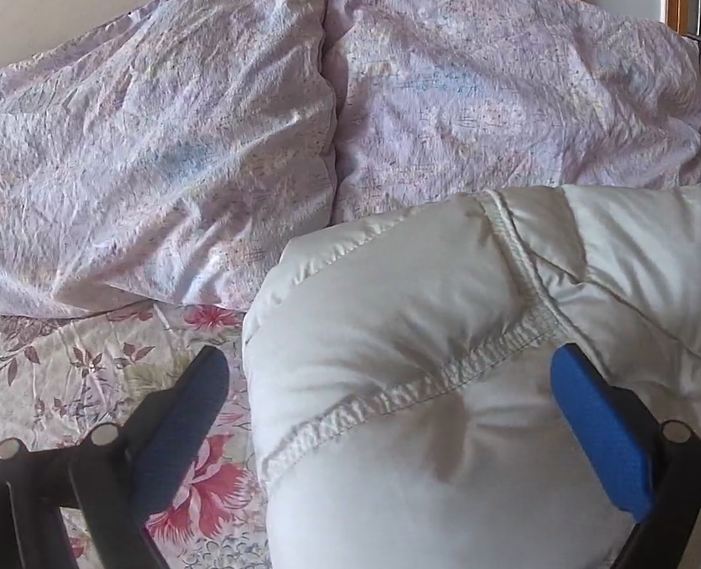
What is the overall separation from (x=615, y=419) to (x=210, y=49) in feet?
1.347

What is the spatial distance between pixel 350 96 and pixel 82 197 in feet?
0.992

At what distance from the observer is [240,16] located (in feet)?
1.077

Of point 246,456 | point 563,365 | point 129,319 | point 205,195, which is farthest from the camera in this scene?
point 129,319

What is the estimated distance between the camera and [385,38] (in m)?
0.336

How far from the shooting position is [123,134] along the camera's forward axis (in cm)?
34.0

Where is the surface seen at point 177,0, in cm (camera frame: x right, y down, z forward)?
(-20.0, -29.8, 32.5)

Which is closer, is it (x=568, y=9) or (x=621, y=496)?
(x=621, y=496)

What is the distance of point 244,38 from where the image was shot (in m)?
0.329

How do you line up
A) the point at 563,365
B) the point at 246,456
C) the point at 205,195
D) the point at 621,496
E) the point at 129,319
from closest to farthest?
1. the point at 621,496
2. the point at 563,365
3. the point at 246,456
4. the point at 205,195
5. the point at 129,319

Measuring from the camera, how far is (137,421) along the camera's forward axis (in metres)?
0.077

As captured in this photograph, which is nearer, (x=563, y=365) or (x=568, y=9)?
(x=563, y=365)

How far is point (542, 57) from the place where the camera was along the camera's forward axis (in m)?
0.330

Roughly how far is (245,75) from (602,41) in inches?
16.20

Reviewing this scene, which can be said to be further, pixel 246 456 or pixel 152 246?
pixel 152 246

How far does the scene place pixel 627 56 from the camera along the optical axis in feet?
1.134

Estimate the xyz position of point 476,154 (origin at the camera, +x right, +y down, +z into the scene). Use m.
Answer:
(0.120, -0.125, 0.357)

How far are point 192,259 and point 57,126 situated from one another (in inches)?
9.00

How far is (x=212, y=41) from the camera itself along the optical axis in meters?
0.325

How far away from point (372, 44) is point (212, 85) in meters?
0.159

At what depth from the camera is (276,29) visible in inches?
12.87

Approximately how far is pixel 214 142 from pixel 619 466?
375mm

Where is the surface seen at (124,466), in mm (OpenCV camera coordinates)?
(-45, 37, 65)
